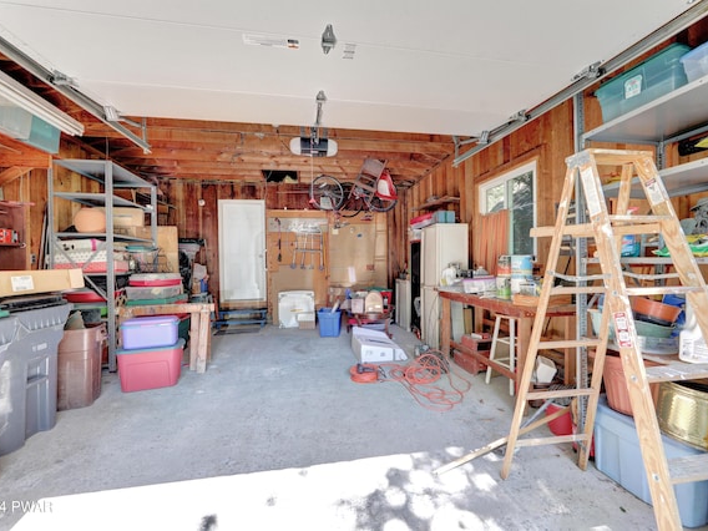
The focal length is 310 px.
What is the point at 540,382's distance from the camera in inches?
98.9

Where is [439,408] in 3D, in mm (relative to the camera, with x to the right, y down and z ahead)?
(698, 1161, 2500)

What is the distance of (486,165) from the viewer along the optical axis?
3.71 metres

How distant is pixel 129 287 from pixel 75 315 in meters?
0.80

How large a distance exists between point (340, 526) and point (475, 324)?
9.69 feet

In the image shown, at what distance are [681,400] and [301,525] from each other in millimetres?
1817

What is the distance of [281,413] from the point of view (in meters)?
2.46

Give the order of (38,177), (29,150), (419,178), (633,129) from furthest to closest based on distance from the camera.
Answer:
(419,178) → (38,177) → (29,150) → (633,129)

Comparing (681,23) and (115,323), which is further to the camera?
(115,323)

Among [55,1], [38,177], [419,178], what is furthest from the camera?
[419,178]

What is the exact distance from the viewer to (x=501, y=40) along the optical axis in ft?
5.04

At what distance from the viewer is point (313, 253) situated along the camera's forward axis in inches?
241

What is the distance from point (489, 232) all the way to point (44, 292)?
4199 mm

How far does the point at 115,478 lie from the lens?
174 centimetres

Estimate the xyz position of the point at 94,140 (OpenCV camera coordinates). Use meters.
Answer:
(-3.38, -1.64, 4.10)

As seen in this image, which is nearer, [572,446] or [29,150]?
[572,446]

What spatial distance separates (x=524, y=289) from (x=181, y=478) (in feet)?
8.84

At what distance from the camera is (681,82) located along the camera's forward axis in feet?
4.64

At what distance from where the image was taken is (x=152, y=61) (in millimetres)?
1708

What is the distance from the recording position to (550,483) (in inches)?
64.1

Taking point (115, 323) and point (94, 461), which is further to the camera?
point (115, 323)

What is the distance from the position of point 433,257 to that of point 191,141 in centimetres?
327

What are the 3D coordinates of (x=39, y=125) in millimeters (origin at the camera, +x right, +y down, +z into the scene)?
(-2450, -1094, 2459)
